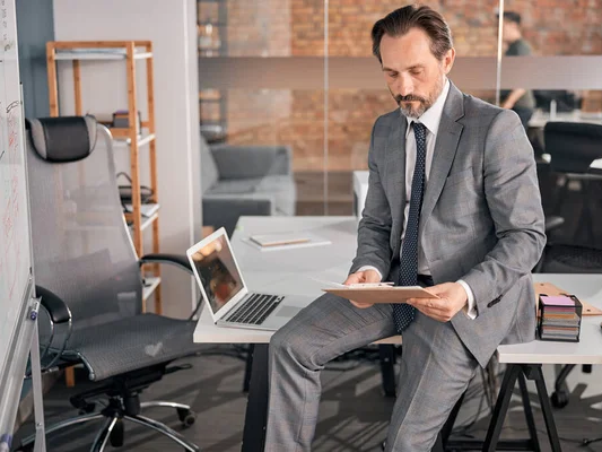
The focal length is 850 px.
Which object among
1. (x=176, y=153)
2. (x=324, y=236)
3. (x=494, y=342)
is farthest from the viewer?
(x=176, y=153)

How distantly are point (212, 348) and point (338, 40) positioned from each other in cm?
180

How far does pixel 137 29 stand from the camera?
14.5 ft

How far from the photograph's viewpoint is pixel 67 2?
4375 mm

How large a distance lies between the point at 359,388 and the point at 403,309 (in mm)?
1612

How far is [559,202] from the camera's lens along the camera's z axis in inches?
161

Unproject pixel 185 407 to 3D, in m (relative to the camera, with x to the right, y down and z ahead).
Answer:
(-0.47, 0.74, 3.47)

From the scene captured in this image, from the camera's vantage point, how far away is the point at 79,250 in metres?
3.34

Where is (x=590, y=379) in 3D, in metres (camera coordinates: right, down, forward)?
(1.37, 0.72, 4.04)

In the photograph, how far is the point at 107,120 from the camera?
407 cm

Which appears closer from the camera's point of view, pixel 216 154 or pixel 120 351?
pixel 120 351

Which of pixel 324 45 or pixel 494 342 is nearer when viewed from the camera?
pixel 494 342

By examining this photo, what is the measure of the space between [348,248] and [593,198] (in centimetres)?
137

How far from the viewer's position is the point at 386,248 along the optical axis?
103 inches

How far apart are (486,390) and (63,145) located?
199 cm

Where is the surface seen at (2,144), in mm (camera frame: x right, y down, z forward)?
(-613, -168, 1752)

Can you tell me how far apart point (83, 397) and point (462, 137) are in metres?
1.74

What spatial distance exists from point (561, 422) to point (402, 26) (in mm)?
1996

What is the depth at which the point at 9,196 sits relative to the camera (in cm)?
181

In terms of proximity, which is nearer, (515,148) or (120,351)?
(515,148)

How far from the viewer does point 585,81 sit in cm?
468

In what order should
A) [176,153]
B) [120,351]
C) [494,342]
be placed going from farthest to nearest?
[176,153] → [120,351] → [494,342]

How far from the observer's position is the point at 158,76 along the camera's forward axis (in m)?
4.50
